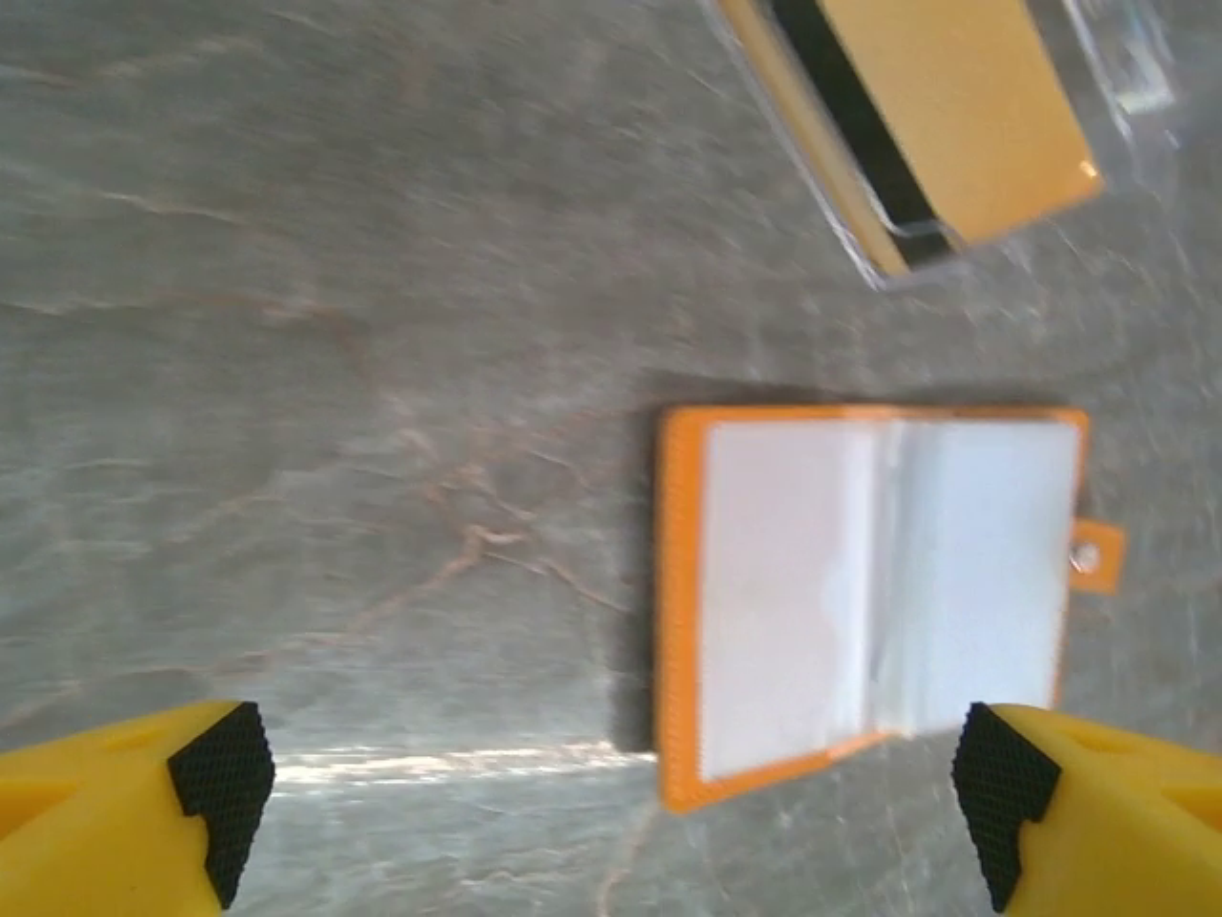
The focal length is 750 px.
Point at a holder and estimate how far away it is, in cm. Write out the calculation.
Position in the image: (877, 598)
Edge pixels: (888, 409), (888, 736)
Apparent size = 736 - 409 = 327 px
Real size: about 9.8 cm
Depth = focal length * real size / apparent size = 750 * 9.8 / 327 = 22.5 cm
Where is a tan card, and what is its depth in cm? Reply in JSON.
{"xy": [955, 106], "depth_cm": 17.3}
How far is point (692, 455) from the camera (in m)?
0.190
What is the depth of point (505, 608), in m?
0.187
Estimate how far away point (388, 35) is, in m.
0.163
